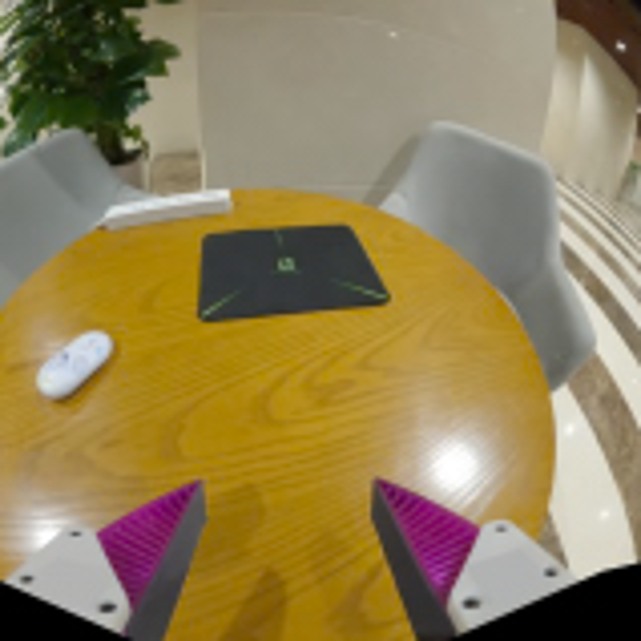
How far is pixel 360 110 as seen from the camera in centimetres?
98.9

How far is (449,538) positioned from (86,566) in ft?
0.379

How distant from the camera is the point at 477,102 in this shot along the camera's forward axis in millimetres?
1044

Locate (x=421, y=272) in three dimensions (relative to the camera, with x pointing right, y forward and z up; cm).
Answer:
(15.4, 52.0, 7.5)

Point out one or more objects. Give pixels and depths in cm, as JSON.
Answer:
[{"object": "small white oval mouse", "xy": [74, 360], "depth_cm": 31.6}, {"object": "round wooden table", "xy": [264, 409], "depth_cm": 33.1}]

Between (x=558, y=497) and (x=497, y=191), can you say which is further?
(x=558, y=497)

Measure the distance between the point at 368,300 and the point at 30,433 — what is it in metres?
0.443

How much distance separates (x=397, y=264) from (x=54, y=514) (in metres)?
0.544

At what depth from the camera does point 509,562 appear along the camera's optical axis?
72 millimetres

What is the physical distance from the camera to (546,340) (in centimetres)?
83.5

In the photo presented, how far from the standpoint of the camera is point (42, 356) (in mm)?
341

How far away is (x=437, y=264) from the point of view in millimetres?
543

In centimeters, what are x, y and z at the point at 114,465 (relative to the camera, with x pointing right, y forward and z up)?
(-18.9, 26.6, -13.2)

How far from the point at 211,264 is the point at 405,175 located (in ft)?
2.621

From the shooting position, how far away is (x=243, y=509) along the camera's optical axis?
10.18 inches

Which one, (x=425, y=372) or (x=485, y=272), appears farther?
(x=485, y=272)

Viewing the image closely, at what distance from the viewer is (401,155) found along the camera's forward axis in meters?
1.150

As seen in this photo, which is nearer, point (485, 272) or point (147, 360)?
point (147, 360)
